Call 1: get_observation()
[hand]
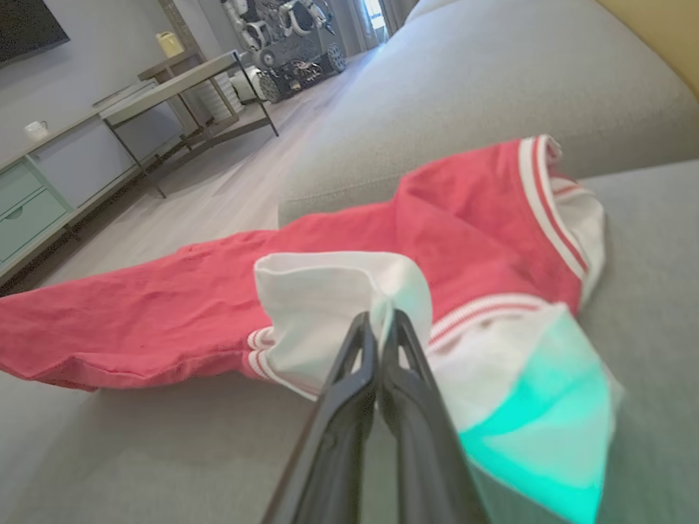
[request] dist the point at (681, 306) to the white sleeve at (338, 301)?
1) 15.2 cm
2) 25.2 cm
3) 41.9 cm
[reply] 1)
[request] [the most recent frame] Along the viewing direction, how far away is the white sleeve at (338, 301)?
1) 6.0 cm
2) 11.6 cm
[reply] 2)
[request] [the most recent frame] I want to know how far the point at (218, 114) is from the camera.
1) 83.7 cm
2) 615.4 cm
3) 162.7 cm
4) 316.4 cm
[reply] 4)
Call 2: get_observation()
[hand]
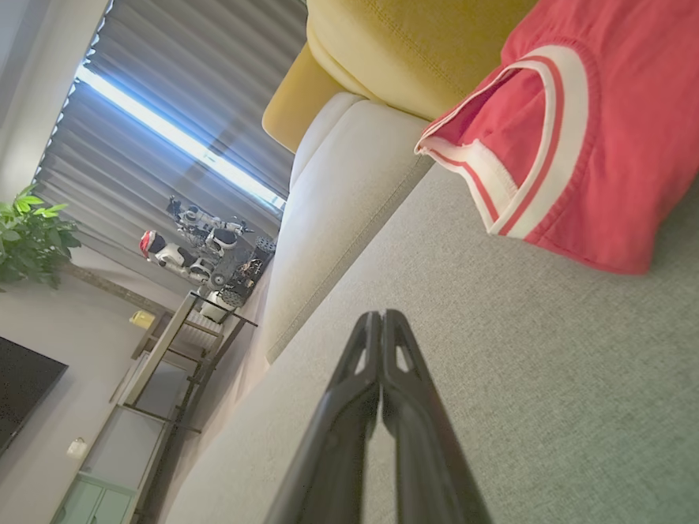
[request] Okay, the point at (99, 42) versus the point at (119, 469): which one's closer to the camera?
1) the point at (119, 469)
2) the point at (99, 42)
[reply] 1)
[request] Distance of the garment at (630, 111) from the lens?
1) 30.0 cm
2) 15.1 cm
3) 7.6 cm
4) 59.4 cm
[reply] 2)
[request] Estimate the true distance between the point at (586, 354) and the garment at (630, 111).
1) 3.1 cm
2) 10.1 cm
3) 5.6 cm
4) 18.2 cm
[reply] 2)
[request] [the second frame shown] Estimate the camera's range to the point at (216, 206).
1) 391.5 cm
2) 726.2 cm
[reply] 1)
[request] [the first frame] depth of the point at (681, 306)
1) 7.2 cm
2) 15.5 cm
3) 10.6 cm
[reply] 2)
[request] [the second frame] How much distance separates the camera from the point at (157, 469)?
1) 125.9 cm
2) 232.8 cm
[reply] 2)
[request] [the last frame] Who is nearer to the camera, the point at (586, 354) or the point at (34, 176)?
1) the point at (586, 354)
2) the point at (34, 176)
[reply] 1)
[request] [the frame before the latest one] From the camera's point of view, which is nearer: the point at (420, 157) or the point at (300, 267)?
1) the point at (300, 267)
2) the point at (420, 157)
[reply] 1)
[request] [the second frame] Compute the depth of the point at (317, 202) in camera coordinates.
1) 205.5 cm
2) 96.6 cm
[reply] 2)
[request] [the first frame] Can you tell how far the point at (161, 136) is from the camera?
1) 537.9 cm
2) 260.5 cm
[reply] 2)
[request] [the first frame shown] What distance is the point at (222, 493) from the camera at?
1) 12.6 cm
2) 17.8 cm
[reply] 2)
